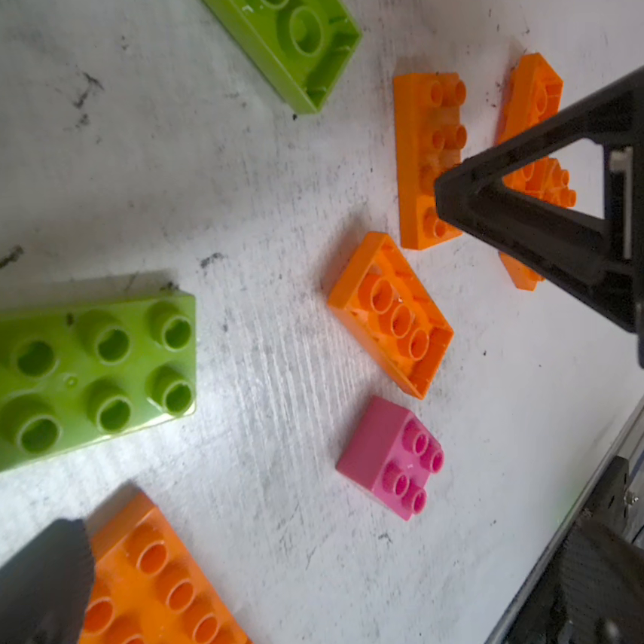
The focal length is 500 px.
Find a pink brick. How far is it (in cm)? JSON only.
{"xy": [391, 459], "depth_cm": 18.6}
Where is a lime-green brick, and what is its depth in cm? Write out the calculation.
Location: (39, 388)
Edges: (35, 309), (53, 456)
Size in pixels = √((53 − 35)² + (456 − 309)²) = 148 px
True size ≈ 3.0 cm
Distance from the camera = focal length × true size / size in pixels = 500 × 3.0 / 148 = 10.1 cm
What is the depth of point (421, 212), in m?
0.200
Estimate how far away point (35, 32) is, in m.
0.110
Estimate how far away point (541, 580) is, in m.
0.346
